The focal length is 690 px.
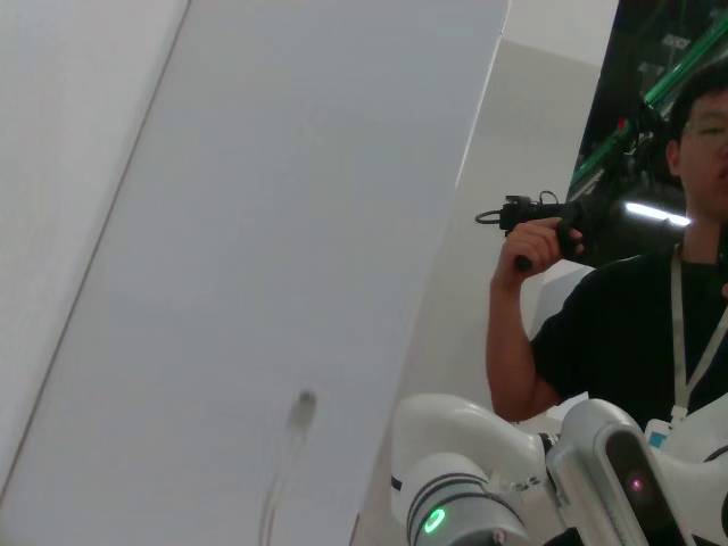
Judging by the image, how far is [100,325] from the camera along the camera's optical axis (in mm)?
761

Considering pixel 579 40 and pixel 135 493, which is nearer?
pixel 135 493

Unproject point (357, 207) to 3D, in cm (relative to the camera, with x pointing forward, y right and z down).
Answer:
(78.4, 0.2, -7.8)

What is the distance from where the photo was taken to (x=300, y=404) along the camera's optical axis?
754 mm

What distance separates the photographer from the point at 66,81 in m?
0.655

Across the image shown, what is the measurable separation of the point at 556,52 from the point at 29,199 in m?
1.265

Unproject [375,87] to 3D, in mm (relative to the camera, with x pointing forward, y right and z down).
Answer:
(804, 23, -219)

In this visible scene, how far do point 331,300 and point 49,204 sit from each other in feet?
0.989

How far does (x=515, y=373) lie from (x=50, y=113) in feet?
2.362

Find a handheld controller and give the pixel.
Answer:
(545, 214)

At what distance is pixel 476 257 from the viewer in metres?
1.472

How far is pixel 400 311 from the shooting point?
771 mm

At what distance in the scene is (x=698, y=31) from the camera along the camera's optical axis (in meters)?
3.058

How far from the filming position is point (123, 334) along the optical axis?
760mm

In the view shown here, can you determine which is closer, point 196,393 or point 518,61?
point 196,393

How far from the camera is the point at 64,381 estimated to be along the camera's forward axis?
2.464 feet

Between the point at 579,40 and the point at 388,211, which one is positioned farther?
the point at 579,40

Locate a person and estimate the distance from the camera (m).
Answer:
(637, 331), 0.972 m

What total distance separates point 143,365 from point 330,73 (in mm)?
392
